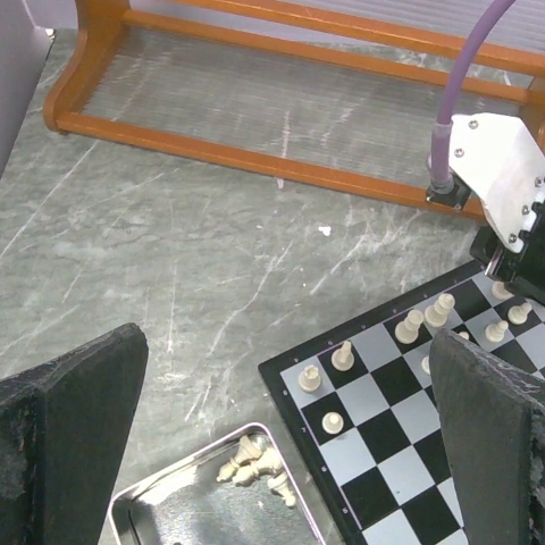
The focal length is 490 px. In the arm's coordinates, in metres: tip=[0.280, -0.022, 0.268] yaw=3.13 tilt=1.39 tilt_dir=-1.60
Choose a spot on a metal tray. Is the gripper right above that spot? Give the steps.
Metal tray: at (168, 494)
Where the gripper would land: (279, 456)
Gap right in the image ~ -0.081 m
Gap up in the image ~ -0.026 m
Image right, in the arm's axes = (cos(yaw), sin(yaw)) = (cos(3.13), sin(3.13)) = (-1.000, 0.012)
Image up, in the arm's axes = (-sin(yaw), cos(yaw)) = (-0.012, -1.000)
Move = gap right * image right + gap up * image up = -0.081 * (-1.000, 0.012) + (-0.026) * (-0.012, -1.000) = (0.081, 0.025) m
Goal = tip + move = (0.280, -0.022) + (0.081, 0.025) = (0.361, 0.003) m
Length of the move = sqrt(0.081**2 + 0.025**2) = 0.085 m
Lined up (within 0.02 m)? 0.085 >= 0.02, so no
